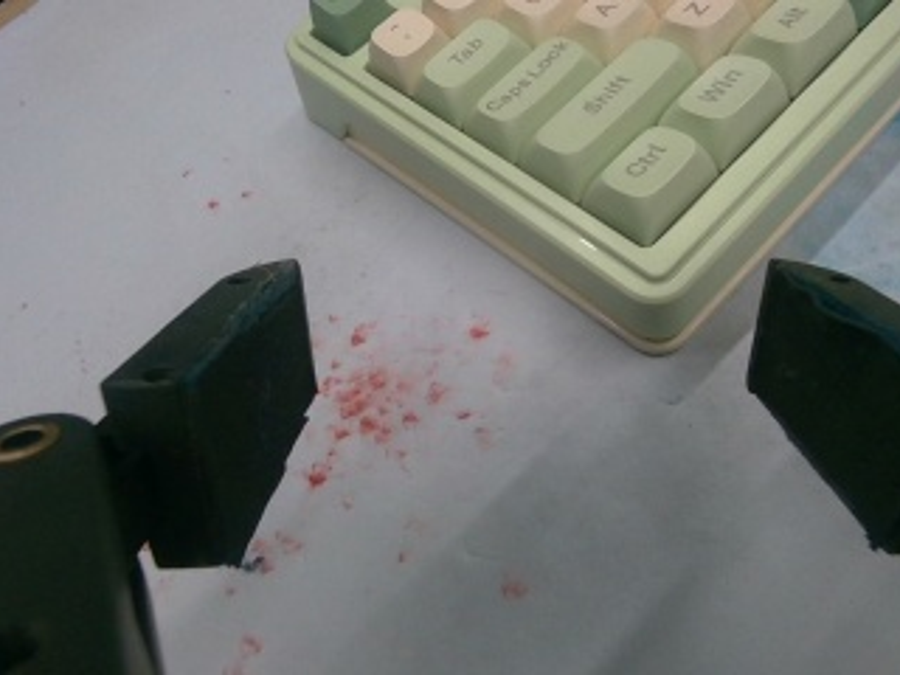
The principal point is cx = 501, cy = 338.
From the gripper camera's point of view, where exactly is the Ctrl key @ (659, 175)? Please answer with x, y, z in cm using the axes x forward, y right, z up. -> (11.7, 3.0, 3.1)
